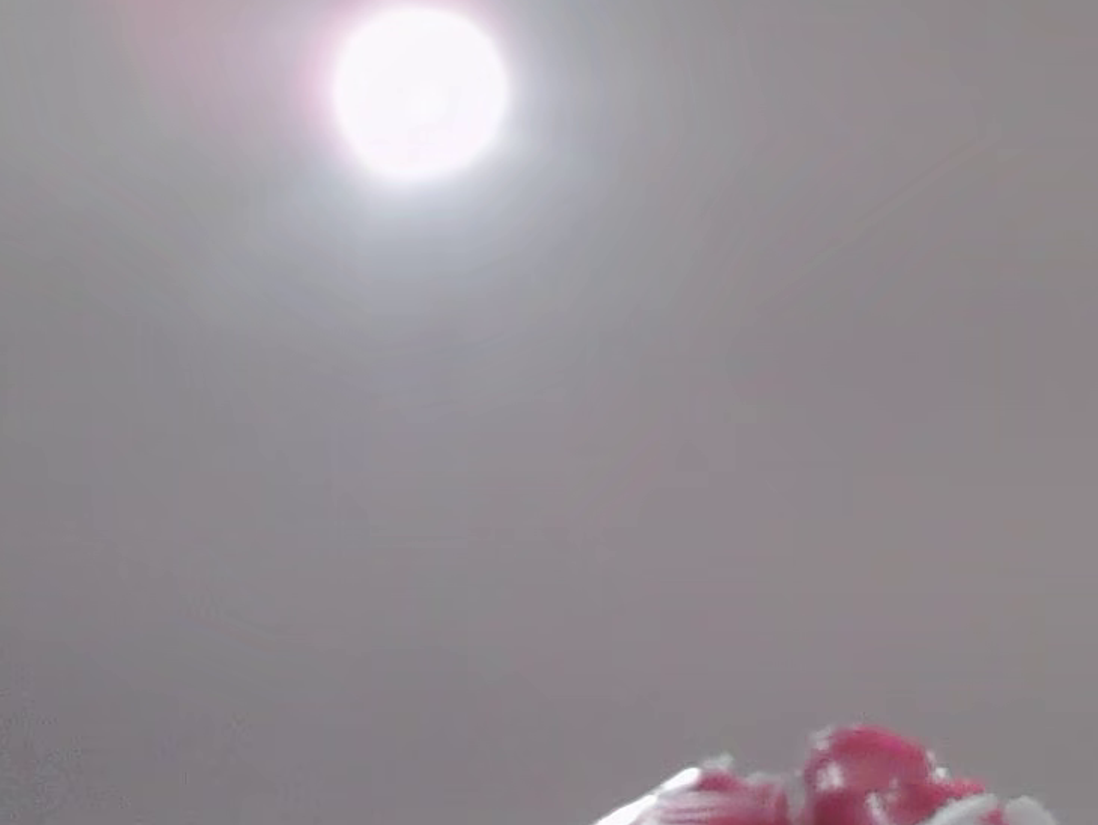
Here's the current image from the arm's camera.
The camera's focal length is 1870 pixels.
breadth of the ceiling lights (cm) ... 12.3
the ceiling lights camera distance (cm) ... 118.2
